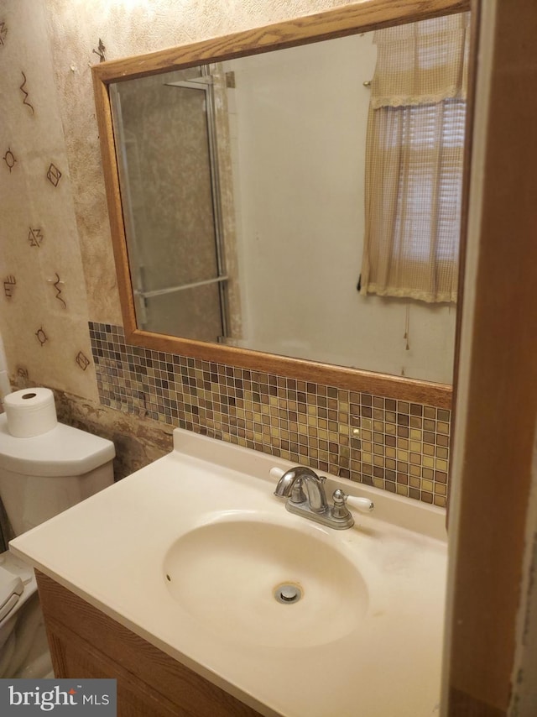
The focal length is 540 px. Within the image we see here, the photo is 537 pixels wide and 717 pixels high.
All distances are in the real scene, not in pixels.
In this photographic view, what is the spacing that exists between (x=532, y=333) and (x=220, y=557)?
0.97 m

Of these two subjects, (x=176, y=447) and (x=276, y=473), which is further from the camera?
(x=176, y=447)

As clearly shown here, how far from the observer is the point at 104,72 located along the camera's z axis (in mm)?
1203

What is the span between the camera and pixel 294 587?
3.38 feet

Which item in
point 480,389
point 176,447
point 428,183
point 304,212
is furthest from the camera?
point 176,447

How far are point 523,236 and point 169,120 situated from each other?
3.76 ft

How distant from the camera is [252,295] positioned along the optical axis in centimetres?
119

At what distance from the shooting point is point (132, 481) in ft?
4.08

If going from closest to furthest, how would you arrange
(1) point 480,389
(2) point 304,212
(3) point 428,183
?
(1) point 480,389, (3) point 428,183, (2) point 304,212

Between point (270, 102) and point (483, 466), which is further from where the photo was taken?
point (270, 102)

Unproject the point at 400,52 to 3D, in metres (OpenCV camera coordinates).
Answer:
(0.22, -0.50, 0.88)

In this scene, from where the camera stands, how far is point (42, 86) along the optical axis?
1360 mm

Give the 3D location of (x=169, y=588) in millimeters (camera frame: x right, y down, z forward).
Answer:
(-176, 412, 958)

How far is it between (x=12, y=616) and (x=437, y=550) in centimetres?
108

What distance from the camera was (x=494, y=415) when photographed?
0.25 meters

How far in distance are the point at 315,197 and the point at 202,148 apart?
309mm

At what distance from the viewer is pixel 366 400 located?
1.05 metres

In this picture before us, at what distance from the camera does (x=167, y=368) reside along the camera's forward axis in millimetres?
1349

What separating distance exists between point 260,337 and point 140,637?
24.3 inches

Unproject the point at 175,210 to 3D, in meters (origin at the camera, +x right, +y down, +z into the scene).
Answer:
(-0.22, -0.35, 1.26)

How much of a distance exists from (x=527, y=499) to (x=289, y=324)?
0.90 metres

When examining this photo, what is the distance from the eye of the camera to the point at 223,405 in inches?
50.3

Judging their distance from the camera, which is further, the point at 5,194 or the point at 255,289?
the point at 5,194
